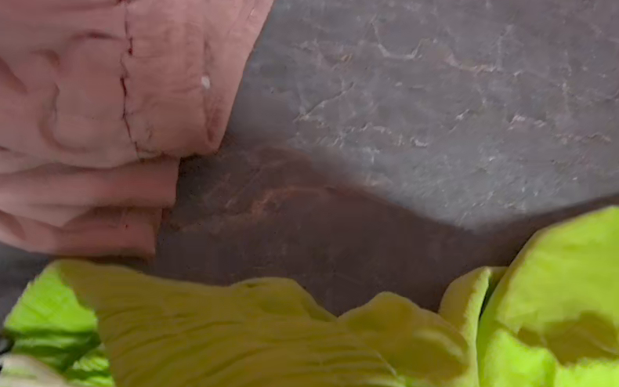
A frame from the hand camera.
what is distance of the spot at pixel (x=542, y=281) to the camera 0.36m
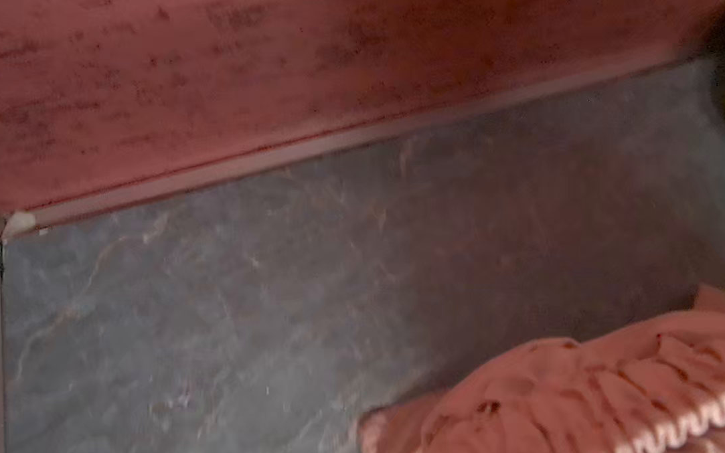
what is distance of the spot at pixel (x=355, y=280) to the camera 0.48m
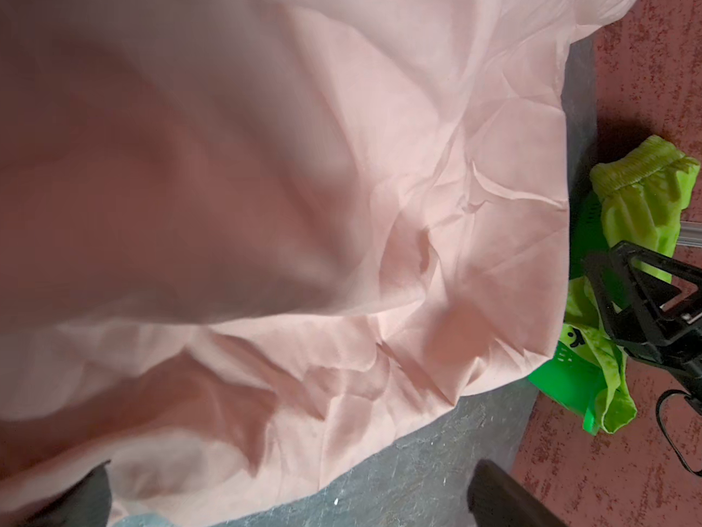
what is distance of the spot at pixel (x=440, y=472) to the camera 0.41m
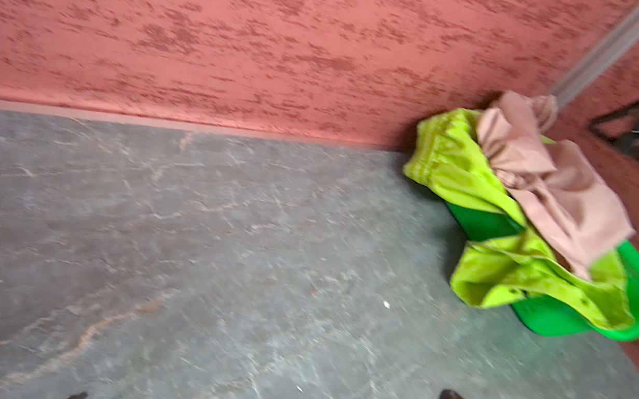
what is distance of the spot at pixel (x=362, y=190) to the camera 0.60m
